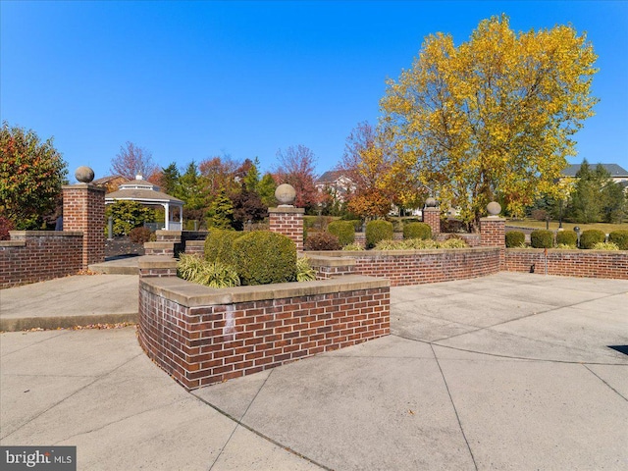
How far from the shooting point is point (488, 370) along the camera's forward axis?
3.98 meters

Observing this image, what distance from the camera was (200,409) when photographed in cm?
329

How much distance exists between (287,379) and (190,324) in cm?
110

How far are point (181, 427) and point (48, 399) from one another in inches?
62.4

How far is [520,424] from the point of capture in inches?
115

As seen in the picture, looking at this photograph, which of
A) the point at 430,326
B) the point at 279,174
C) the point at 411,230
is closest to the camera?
the point at 430,326

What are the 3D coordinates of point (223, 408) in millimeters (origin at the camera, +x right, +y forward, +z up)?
(-772, 3283, -1474)

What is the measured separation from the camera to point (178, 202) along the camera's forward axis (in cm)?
2462

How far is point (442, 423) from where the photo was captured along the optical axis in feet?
9.73

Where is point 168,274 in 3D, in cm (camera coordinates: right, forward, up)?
(-203, 538, -54)

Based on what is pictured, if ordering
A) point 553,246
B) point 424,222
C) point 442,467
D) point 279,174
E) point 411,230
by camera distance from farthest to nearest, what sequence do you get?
1. point 279,174
2. point 424,222
3. point 411,230
4. point 553,246
5. point 442,467

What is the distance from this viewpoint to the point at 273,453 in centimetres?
261

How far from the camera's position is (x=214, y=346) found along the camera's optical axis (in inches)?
150

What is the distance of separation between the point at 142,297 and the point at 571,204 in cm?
5875

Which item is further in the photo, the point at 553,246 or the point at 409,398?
the point at 553,246

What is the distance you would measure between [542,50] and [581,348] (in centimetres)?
1536

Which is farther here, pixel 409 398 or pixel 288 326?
pixel 288 326

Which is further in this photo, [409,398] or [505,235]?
[505,235]

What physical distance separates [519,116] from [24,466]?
1849 cm

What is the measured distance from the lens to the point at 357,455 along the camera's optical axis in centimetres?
256

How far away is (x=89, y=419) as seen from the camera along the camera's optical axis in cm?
321

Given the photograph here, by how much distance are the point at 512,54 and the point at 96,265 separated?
1704cm

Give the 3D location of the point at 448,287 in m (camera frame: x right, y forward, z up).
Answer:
(3.34, 9.55, -1.27)
